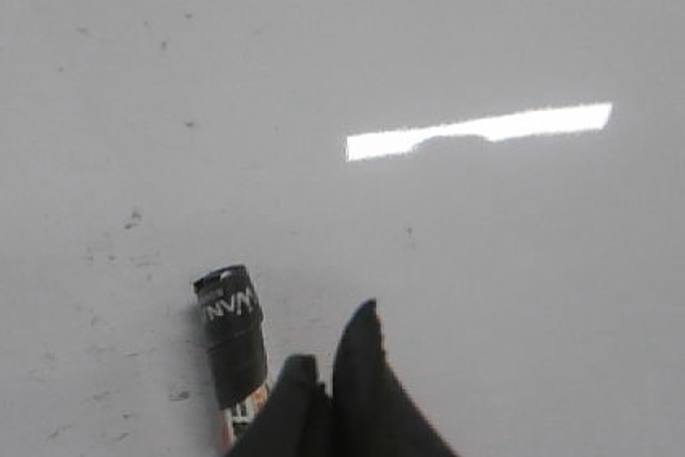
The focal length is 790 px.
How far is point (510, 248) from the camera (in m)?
0.29
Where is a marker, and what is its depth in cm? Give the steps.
Position in the image: (229, 301)
Opposite edges: (209, 360), (264, 349)
Apparent size = √((264 − 209)² + (360 − 349)²) = 56 px
Physical size ≈ 1.9 cm
Depth = focal length × physical size ÷ apparent size = 790 × 1.9 ÷ 56 = 26.8 cm
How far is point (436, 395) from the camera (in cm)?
29.7
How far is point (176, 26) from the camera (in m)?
0.28
